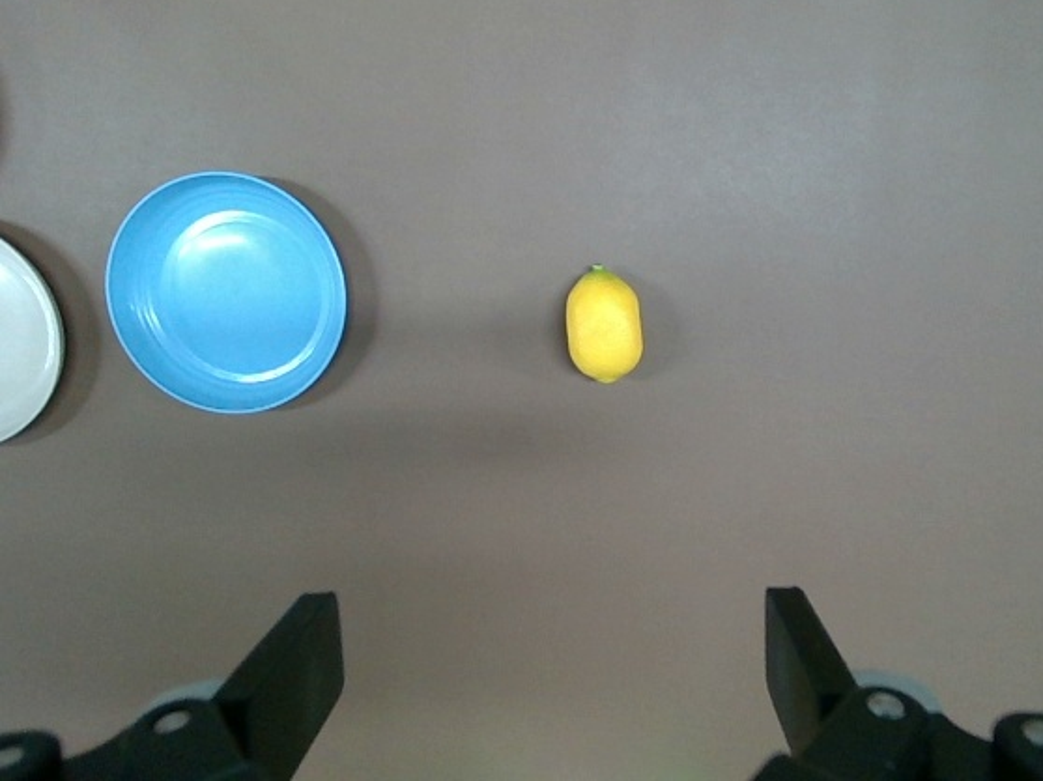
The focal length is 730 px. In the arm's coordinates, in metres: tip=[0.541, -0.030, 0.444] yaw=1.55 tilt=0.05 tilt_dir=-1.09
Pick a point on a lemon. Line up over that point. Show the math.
Lemon: pixel (604, 331)
Where the gripper would land: (606, 343)
Error right in the picture ~ -0.001 m
Error up in the picture ~ 0.009 m
Picture right, in the arm's axes = (cos(yaw), sin(yaw)) = (cos(1.55), sin(1.55)) = (0.021, 1.000)
Picture up, in the arm's axes = (-sin(yaw), cos(yaw)) = (-1.000, 0.021)
Move = error right * picture right + error up * picture up = -0.001 * (0.021, 1.000) + 0.009 * (-1.000, 0.021) = (-0.009, -0.001) m
Target = tip + move = (0.541, -0.030) + (-0.009, -0.001) = (0.532, -0.031) m
Distance to move = sqrt((-0.009)**2 + (-0.001)**2) = 0.009 m
Lined up already (within 0.02 m)? 0.009 < 0.02, so yes
